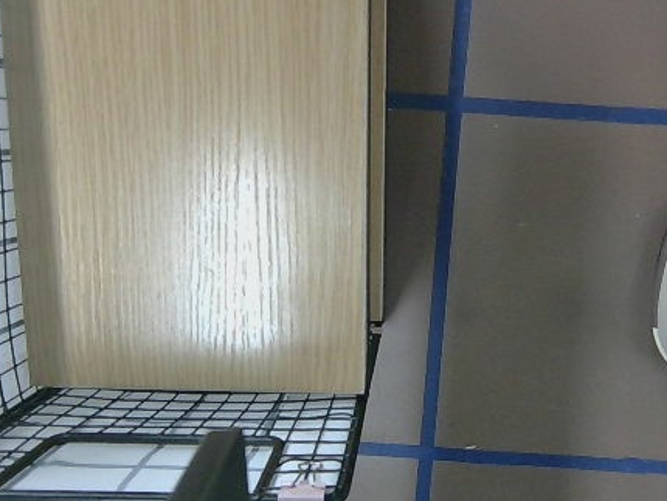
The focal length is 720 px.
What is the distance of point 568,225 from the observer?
0.46m

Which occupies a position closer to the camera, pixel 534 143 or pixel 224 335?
pixel 224 335

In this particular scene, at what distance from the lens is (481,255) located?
18.39 inches

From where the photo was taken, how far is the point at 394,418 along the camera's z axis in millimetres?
483

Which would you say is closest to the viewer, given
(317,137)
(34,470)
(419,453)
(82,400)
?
(34,470)

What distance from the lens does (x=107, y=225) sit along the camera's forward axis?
406 millimetres

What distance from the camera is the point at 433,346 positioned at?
0.48 meters

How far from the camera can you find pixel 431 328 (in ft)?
1.55

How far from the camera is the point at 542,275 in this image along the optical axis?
0.46 metres

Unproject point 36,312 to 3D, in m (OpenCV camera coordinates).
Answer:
(-0.167, 0.035, 0.422)

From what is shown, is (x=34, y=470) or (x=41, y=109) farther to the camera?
(x=41, y=109)

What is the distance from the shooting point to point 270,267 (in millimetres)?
402

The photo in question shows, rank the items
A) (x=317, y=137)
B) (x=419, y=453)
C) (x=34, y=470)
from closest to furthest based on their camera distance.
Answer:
(x=34, y=470)
(x=317, y=137)
(x=419, y=453)

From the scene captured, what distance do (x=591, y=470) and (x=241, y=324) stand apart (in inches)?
10.25

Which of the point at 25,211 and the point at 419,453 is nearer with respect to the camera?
the point at 25,211

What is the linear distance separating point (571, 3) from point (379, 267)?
209 millimetres

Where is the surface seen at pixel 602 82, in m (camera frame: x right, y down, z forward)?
(0.173, -0.108, 0.450)

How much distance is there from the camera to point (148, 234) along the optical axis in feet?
1.32

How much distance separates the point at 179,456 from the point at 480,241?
23.0 cm

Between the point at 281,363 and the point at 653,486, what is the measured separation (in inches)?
10.72

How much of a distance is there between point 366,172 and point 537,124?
134 millimetres

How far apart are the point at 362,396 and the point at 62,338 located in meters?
0.17

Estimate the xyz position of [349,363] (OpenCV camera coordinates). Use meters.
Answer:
(0.009, 0.065, 0.413)
